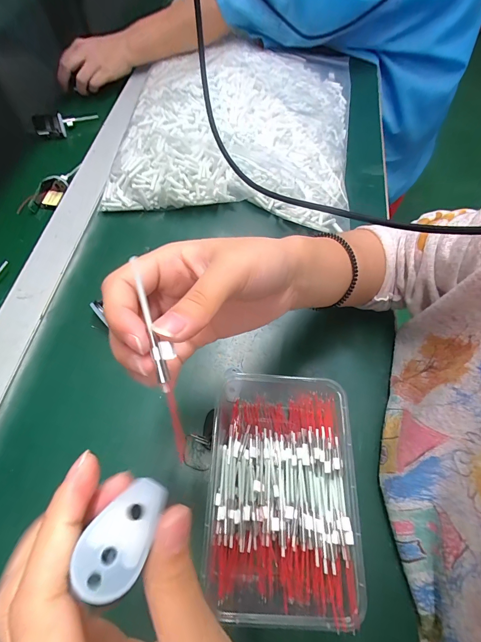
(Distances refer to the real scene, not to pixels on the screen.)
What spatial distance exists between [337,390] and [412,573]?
154 mm

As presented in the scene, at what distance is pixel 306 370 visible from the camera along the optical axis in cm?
34.1

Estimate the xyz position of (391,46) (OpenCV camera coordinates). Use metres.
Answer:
(0.288, -0.525, 0.596)

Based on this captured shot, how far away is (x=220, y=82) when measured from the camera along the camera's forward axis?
0.467m

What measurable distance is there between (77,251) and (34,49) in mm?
1132

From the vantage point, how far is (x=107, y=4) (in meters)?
0.905

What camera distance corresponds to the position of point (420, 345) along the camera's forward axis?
0.297 metres

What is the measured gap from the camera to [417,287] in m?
0.272

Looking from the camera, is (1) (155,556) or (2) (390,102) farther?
(2) (390,102)

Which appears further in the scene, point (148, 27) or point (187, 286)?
point (148, 27)

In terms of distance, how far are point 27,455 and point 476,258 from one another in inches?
16.63

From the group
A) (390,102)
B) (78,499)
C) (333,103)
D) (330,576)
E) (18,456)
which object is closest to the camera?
(78,499)

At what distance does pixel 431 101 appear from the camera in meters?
0.689

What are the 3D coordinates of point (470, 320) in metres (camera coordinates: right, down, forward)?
(0.180, 0.000, 0.245)

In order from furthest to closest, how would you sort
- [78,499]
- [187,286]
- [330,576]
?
1. [330,576]
2. [187,286]
3. [78,499]

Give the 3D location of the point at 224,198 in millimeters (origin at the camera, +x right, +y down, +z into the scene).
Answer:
(-21, -165, 420)

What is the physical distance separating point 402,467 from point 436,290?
0.491 ft

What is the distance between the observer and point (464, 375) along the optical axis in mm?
222

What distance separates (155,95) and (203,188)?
0.606ft

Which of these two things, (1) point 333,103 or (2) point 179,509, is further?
(1) point 333,103

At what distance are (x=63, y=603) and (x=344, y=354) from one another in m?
0.306

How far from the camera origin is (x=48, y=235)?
1.315ft

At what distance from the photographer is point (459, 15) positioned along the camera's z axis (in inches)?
23.29
